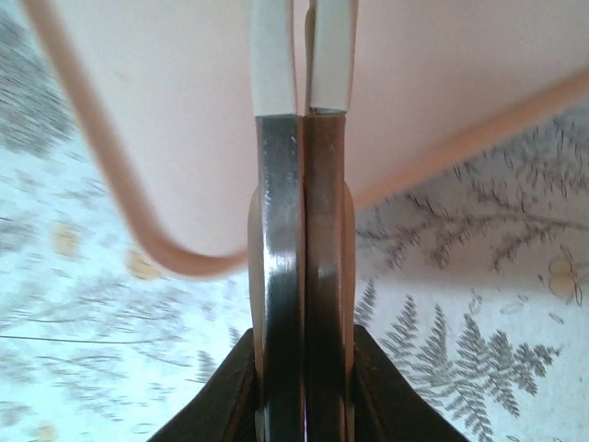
How far does the camera sit from the spot at (220, 354)? Tell me briefly.

The spot at (220, 354) is at a depth of 16.6 centimetres.

Say whether the spot at (570, 92) sits closer to the lens than the tray at pixel (137, 91) does.

Yes.

Can you estimate how far the spot at (507, 342) is from the tray at pixel (137, 91)? Use a full sentence.

The vector from the tray at pixel (137, 91) to the spot at (507, 342) has a length of 19.6 centimetres.

